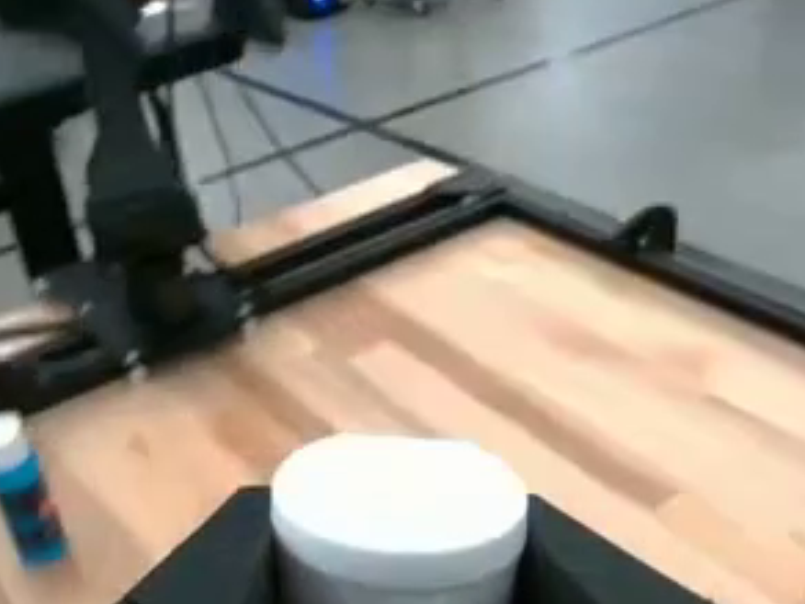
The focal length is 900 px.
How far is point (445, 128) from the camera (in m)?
3.494
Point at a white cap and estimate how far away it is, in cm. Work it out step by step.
Position in the image: (398, 508)
Endpoints: (273, 504), (526, 520)
Apparent span = √((526 - 273)² + (520 - 504)²) = 254 px
Actual span ≈ 2.6 cm
Depth = focal length · actual span / apparent span = 900 · 2.6 / 254 = 9.2 cm
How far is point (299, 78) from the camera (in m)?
4.221
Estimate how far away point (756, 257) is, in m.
2.458
